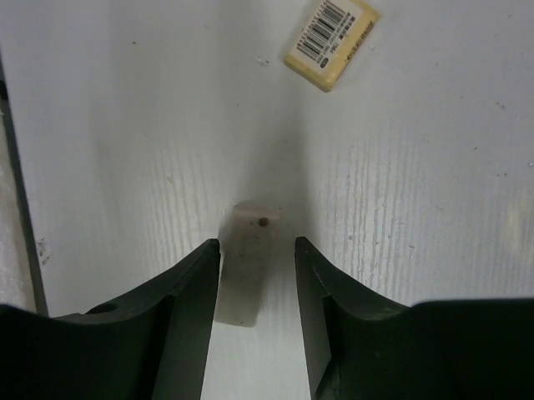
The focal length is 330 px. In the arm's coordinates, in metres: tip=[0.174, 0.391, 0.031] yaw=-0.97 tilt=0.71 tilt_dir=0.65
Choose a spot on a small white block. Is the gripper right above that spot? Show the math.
Small white block: pixel (249, 267)
Going straight down, the gripper lands at: (257, 244)
Offset right in the image ≈ -0.004 m
Offset up in the image ≈ -0.009 m
Image right, in the arm's axes = (cos(yaw), sin(yaw)) = (cos(-0.97), sin(-0.97)) = (0.565, -0.825)
Image up, in the arm's axes = (-sin(yaw), cos(yaw)) = (0.825, 0.565)
Move = offset right × image right + offset up × image up = -0.004 × (0.565, -0.825) + (-0.009) × (0.825, 0.565) = (-0.010, -0.002) m
New position = tip + move = (0.174, 0.391) + (-0.010, -0.002) = (0.164, 0.389) m
Length of the move = √((-0.010)² + (-0.002)²) = 0.010 m
Lined up (within 0.02 m)? 0.010 < 0.02, so yes
